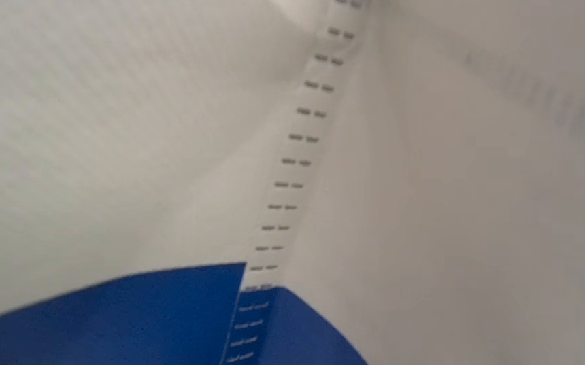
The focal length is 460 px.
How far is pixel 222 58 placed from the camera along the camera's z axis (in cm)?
6.0

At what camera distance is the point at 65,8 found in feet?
0.17

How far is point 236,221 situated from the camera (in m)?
0.08

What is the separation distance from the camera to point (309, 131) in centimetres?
7.7

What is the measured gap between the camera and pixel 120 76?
56 millimetres

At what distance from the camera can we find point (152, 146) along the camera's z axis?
62 mm

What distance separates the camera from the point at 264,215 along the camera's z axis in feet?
0.26

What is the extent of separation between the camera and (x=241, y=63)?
6.3 centimetres

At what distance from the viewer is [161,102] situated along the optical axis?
0.194ft
